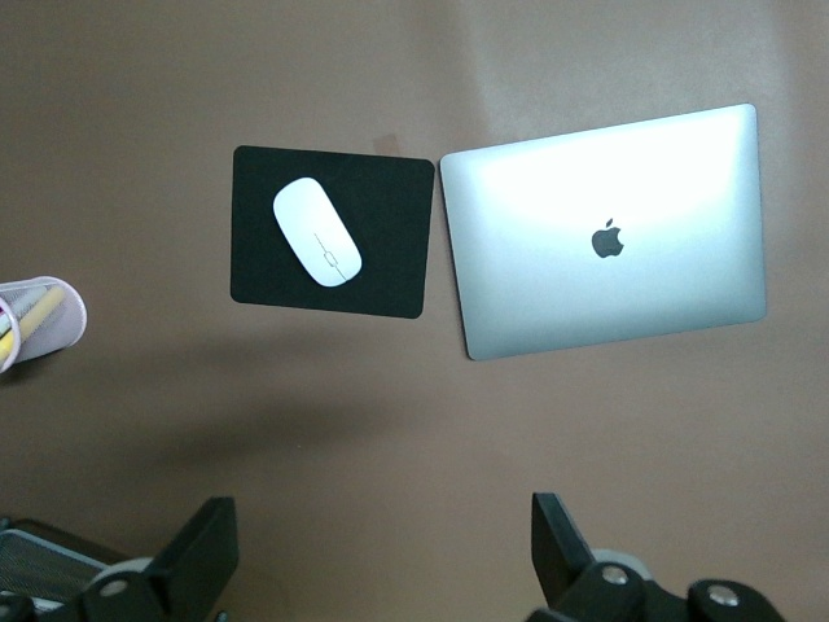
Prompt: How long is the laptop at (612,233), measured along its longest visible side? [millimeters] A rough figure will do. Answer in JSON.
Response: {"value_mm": 302}

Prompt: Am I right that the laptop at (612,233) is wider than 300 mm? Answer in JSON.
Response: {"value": false}

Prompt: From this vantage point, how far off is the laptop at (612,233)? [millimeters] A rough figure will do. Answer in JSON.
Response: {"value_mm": 496}

